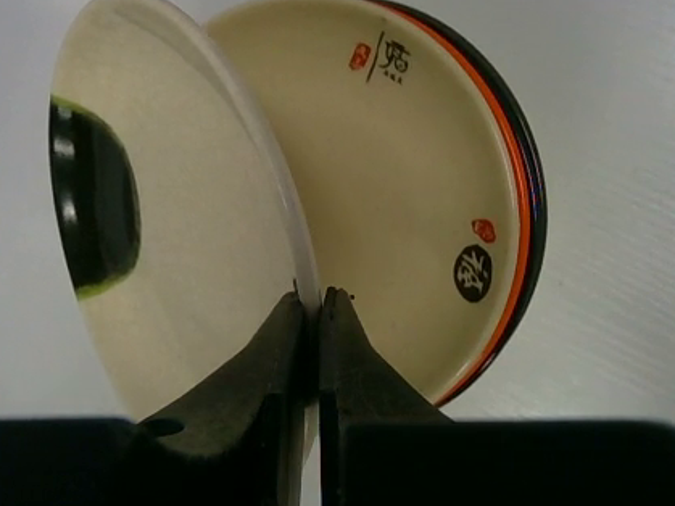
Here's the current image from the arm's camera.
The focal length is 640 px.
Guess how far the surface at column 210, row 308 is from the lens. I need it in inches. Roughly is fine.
8 in
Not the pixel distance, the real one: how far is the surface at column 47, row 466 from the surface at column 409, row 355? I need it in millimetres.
190 mm
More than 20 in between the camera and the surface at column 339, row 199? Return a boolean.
False
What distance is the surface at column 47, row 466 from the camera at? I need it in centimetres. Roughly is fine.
3 cm
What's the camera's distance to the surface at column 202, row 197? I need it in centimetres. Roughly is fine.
18 cm
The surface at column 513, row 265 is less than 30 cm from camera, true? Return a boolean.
True
